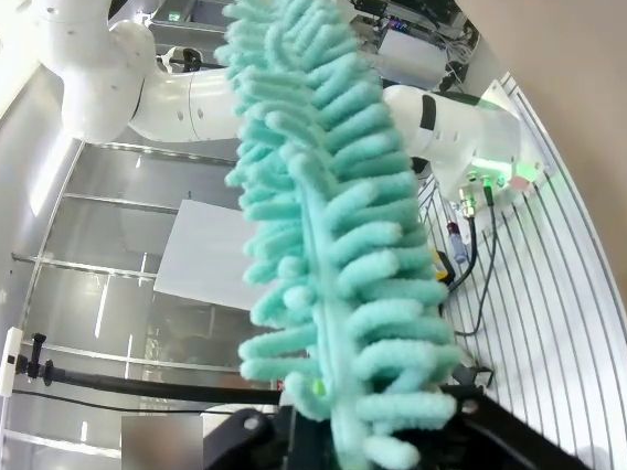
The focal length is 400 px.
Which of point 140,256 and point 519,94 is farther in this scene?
point 140,256

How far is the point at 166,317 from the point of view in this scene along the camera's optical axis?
2.546 meters

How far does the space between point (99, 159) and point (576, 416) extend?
3.451 meters

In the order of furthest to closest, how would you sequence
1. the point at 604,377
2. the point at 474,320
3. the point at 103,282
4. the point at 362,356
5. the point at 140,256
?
the point at 140,256
the point at 103,282
the point at 474,320
the point at 604,377
the point at 362,356

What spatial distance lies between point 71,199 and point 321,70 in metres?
3.200

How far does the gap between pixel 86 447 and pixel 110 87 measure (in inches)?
90.91

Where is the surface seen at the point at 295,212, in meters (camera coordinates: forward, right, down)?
(0.119, -0.005, -0.007)

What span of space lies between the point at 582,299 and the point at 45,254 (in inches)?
119.29

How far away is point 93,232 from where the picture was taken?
8.705ft

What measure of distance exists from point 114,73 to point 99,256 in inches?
99.41

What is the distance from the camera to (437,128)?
0.580 meters

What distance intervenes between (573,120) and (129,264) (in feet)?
9.277

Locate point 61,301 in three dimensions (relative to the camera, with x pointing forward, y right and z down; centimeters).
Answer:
(230.4, -172.5, 44.8)

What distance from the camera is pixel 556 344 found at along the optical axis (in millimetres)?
490

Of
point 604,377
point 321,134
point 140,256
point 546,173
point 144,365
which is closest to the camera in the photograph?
point 321,134

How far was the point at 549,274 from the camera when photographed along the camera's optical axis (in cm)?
52.8

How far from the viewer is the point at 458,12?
1.748 metres

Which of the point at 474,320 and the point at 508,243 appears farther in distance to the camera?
the point at 474,320

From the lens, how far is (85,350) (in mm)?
2209

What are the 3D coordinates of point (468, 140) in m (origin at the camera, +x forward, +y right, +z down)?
(0.592, 0.249, -0.152)

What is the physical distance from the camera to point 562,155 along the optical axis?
373 millimetres

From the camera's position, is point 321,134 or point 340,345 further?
point 321,134

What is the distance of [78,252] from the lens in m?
2.535
